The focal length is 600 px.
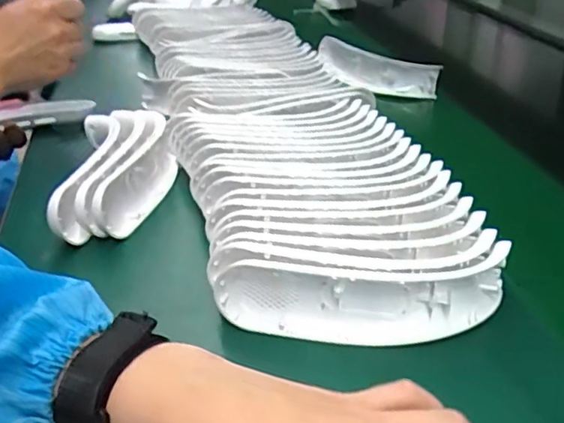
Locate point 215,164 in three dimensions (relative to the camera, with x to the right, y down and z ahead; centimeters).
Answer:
(-5.6, -4.0, 50.7)

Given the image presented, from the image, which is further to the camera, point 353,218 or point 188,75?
point 188,75

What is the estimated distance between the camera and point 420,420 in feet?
0.822

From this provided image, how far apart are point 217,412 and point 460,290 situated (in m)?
0.217

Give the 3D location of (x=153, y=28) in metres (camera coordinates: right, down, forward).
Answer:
(-0.204, -0.292, 0.949)

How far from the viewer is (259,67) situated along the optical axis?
74.2 cm

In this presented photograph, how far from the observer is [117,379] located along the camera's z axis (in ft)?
0.829

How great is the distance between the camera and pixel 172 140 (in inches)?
24.06

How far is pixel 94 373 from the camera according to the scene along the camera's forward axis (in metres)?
0.255

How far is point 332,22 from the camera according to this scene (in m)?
1.239

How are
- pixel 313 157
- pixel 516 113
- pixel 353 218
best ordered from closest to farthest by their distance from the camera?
1. pixel 353 218
2. pixel 313 157
3. pixel 516 113

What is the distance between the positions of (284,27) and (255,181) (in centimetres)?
49.4

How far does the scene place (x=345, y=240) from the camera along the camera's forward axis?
411 millimetres

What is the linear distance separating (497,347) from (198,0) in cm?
86.9

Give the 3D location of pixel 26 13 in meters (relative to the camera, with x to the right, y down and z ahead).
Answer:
(-0.254, -0.197, 0.595)

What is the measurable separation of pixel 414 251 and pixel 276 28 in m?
0.601

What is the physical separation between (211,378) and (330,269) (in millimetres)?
145

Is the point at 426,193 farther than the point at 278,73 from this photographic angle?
No

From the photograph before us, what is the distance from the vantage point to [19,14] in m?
0.590

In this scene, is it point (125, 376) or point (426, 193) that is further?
point (426, 193)

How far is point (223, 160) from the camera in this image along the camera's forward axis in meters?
0.515

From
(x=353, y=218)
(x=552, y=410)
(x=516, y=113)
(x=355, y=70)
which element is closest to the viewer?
(x=552, y=410)

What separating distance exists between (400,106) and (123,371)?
0.633 metres
